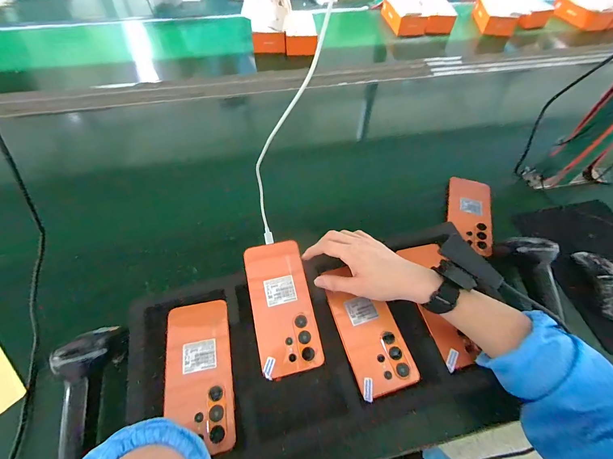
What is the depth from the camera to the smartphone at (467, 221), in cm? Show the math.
Edge pixels: (477, 181), (477, 252)
Actual span parallel to the image plane ≈ 13.3 cm
Span in the image = 252 − 181 = 71 px
Focal length ≈ 290 px
Depth = focal length × actual span ÷ span in the image = 290 × 13.3 ÷ 71 = 54.3 cm
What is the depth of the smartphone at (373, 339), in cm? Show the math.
Edge pixels: (326, 291), (373, 400)
Actual span parallel to the image plane ≈ 16.0 cm
Span in the image = √((373 − 326)² + (400 − 291)²) = 119 px
Depth = focal length × actual span ÷ span in the image = 290 × 16.0 ÷ 119 = 39.0 cm
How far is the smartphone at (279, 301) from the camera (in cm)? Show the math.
Edge pixels: (266, 245), (295, 373)
Actual span parallel to the image plane ≈ 17.6 cm
Span in the image = √((295 − 266)² + (373 − 245)²) = 131 px
Depth = focal length × actual span ÷ span in the image = 290 × 17.6 ÷ 131 = 39.0 cm
